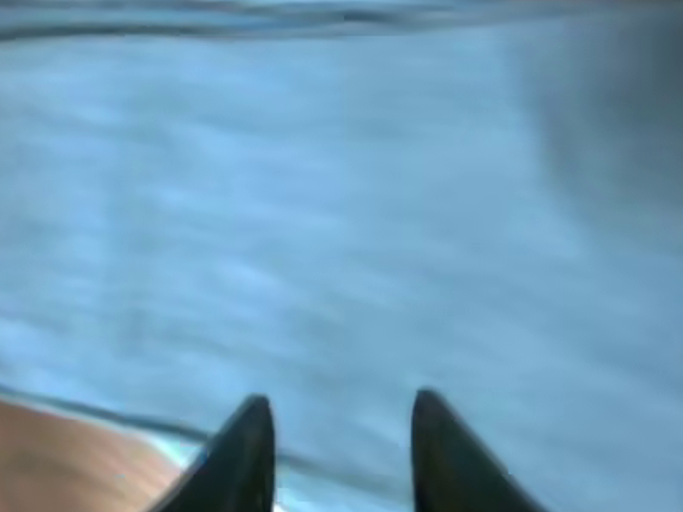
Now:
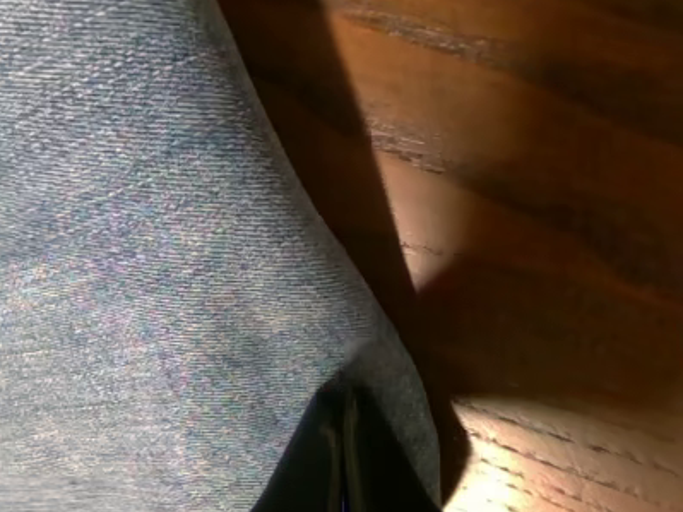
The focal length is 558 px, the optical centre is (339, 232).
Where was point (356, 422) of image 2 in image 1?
on the gripper
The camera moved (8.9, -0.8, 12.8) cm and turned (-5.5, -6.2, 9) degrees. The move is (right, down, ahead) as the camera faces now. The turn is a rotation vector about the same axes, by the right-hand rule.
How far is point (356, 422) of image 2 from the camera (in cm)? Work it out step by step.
In image 1: it moves with the camera, so can't triangulate
Depth ≈ 7.9 cm
